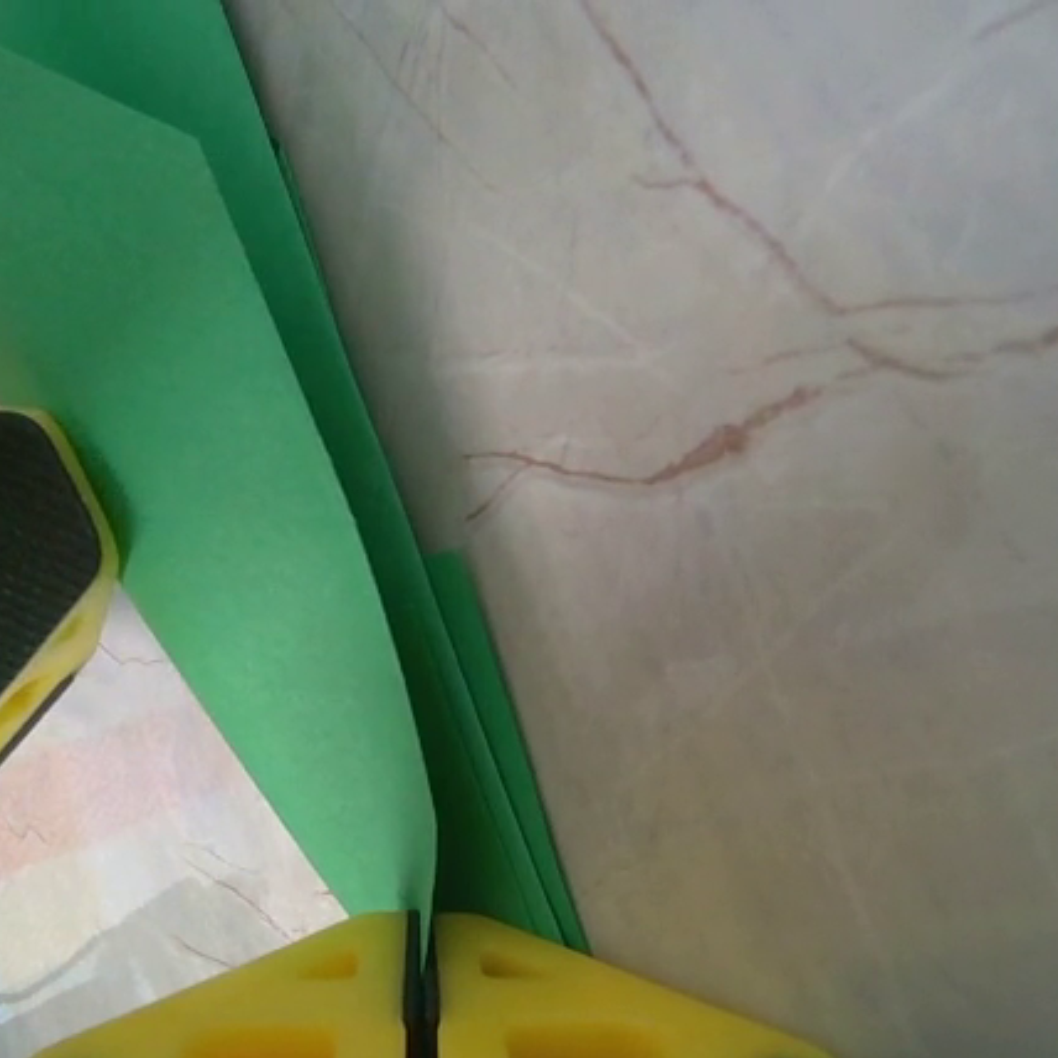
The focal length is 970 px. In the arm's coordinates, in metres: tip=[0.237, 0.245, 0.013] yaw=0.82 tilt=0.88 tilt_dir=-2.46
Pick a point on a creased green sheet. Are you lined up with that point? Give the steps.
Creased green sheet: at (13, 149)
Going straight down, the gripper lands at: (462, 939)
Error right in the image ≈ -0.037 m
Error up in the image ≈ 0.073 m
Image right, in the arm's axes = (cos(yaw), sin(yaw)) = (cos(0.82), sin(0.82)) = (0.682, 0.731)
Image up, in the arm's axes = (-sin(yaw), cos(yaw)) = (-0.731, 0.682)
Move = error right · image right + error up · image up = -0.037 · (0.682, 0.731) + 0.073 · (-0.731, 0.682) = (-0.079, 0.023) m
Goal = tip + move = (0.237, 0.245) + (-0.079, 0.023) = (0.158, 0.268) m
Distance to move = √((-0.079)² + 0.023²) = 0.082 m
Lined up (within 0.02 m)? 0.082 ≥ 0.02, so no
